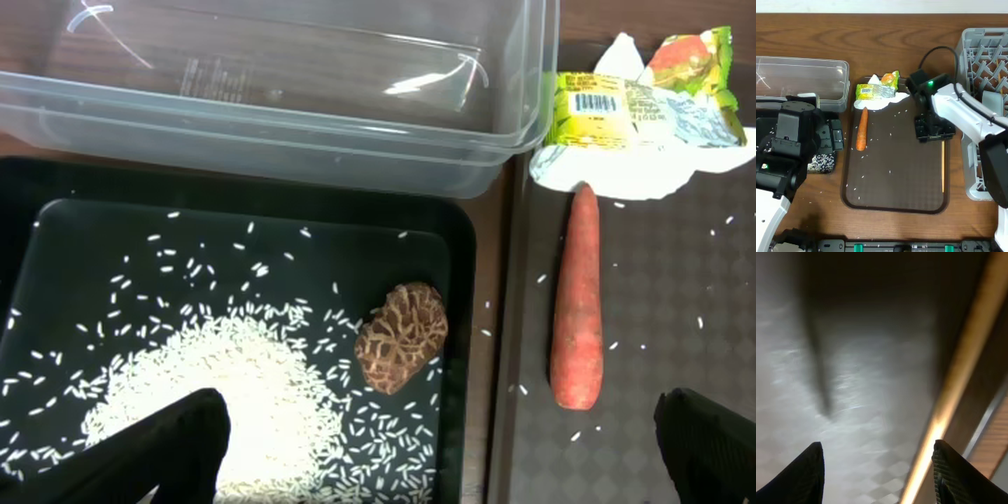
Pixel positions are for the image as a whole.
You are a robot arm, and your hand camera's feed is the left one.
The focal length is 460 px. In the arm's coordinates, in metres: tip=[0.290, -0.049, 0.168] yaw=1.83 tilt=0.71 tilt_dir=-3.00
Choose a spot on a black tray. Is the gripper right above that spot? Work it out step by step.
Black tray: pixel (52, 239)
Spot straight below the gripper: (413, 383)
Offset right in the picture ~ -0.215 m
Offset up in the picture ~ 0.079 m
Picture right, in the arm's axes = (cos(yaw), sin(yaw)) = (cos(1.83), sin(1.83)) = (-0.256, 0.967)
Picture up, in the arm's axes = (-sin(yaw), cos(yaw)) = (-0.967, -0.256)
Move = offset right * picture right + offset up * picture up = -0.215 * (-0.256, 0.967) + 0.079 * (-0.967, -0.256) = (-0.021, -0.228) m
New position = tip + move = (0.290, -0.049) + (-0.021, -0.228) = (0.269, -0.277) m
Length of the move = sqrt((-0.021)**2 + (-0.228)**2) = 0.229 m
Lined up (within 0.02 m)? 0.229 >= 0.02, so no
